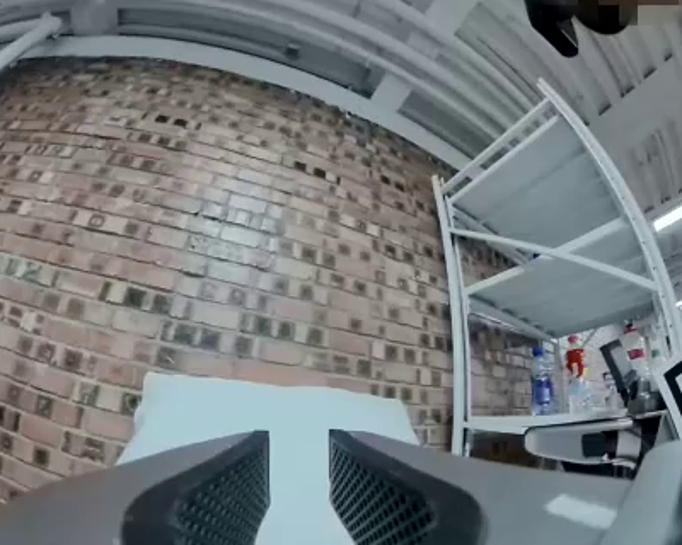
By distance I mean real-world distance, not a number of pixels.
The vector from point 377,321 to point 109,394 has a length of 73.1cm.
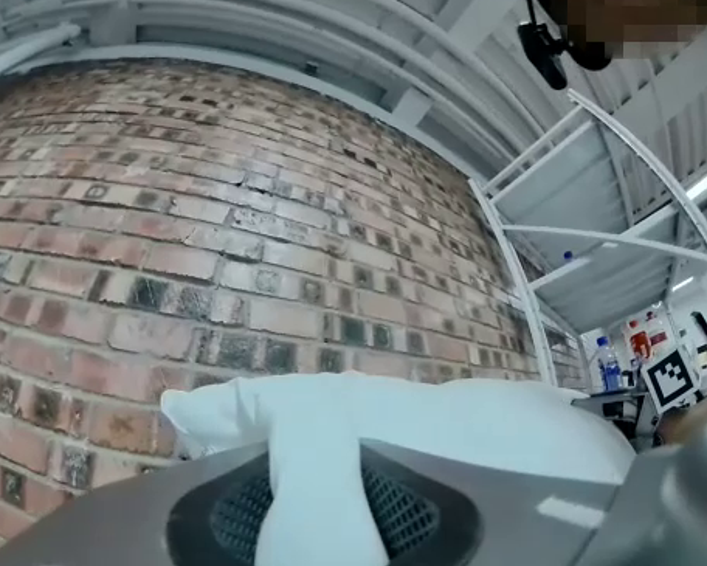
The vector from point 343,155 to point 304,295 has a length of 53.6cm.
